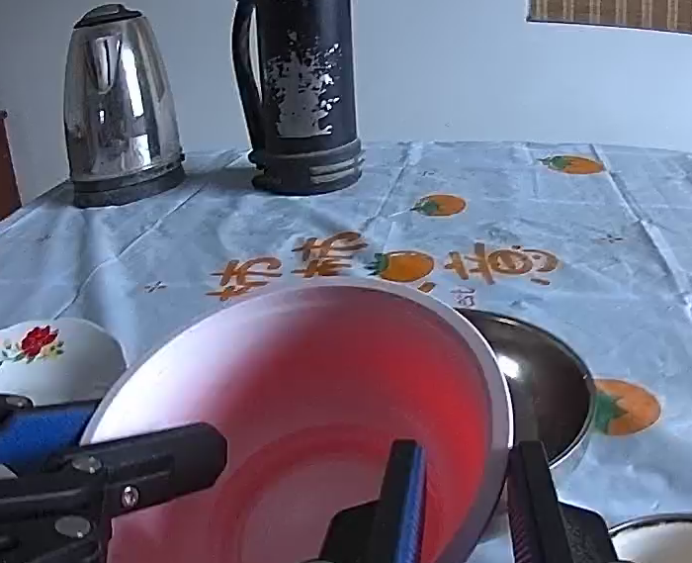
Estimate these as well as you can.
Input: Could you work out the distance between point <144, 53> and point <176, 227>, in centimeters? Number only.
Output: 25.3
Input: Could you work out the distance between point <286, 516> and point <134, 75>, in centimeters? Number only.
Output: 67.0
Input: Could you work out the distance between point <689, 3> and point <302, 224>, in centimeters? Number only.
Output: 164.9
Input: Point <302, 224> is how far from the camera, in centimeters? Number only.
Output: 59.3
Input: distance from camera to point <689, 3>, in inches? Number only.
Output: 60.2
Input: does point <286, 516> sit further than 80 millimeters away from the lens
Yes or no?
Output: yes
